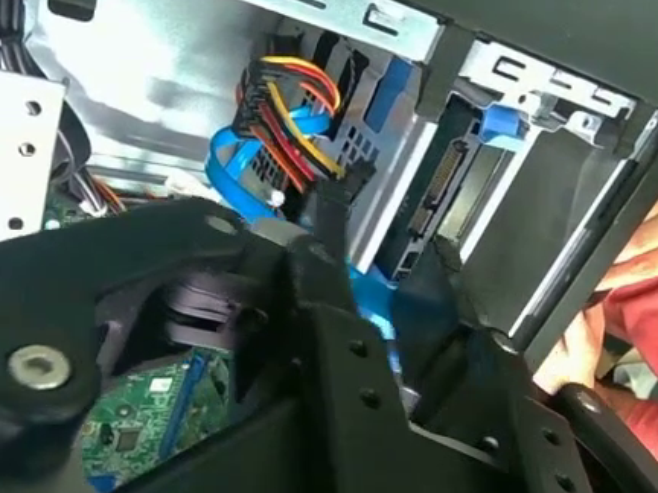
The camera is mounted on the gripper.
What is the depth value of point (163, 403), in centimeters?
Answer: Maybe 41.7 cm.
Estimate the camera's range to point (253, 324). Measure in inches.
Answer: Roughly 4.3 in.
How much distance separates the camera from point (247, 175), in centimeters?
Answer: Point (247, 175) sits about 29.4 cm away.
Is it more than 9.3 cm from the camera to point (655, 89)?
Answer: yes
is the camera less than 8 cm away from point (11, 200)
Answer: no
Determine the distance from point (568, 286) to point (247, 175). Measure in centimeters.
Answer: Straight line: 15.5 cm.
